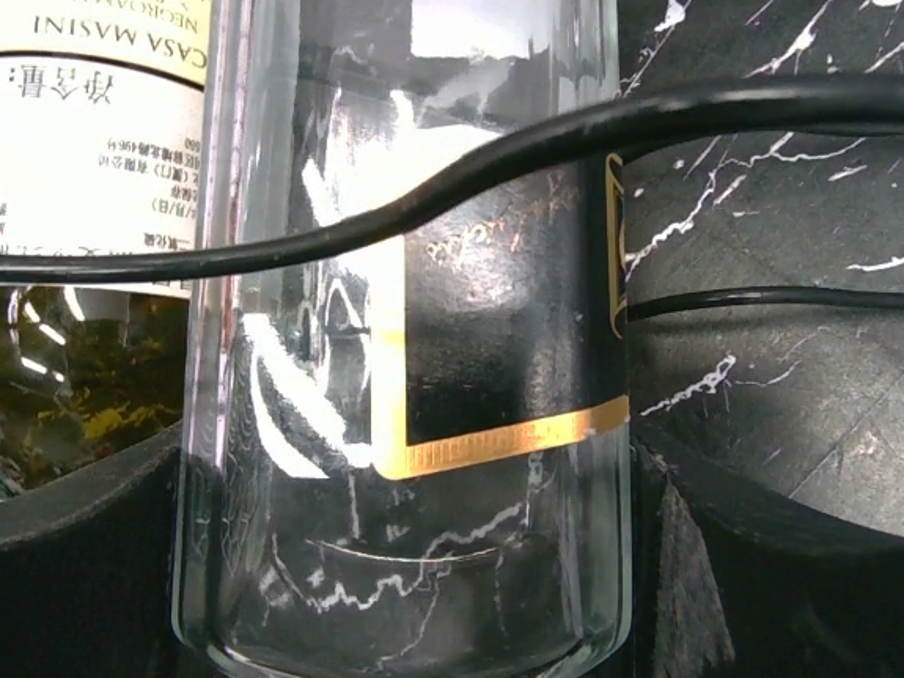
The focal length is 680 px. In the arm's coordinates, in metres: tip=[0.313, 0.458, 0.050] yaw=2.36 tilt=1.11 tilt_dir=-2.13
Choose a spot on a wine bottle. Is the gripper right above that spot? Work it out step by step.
Wine bottle: at (69, 62)
Going straight down, the gripper lands at: (421, 405)
Error right in the picture ≈ -0.051 m
Error up in the picture ≈ 0.066 m
Picture right, in the arm's axes = (cos(yaw), sin(yaw)) = (cos(2.36), sin(2.36)) = (-0.710, 0.704)
Picture up, in the arm's axes = (-sin(yaw), cos(yaw)) = (-0.704, -0.710)
Move = error right * picture right + error up * picture up = -0.051 * (-0.710, 0.704) + 0.066 * (-0.704, -0.710) = (-0.010, -0.083) m
Target = tip + move = (0.313, 0.458) + (-0.010, -0.083) = (0.303, 0.375) m
Length of the move = sqrt((-0.010)^2 + (-0.083)^2) = 0.084 m
Lined up (within 0.02 m)? 0.084 >= 0.02, so no
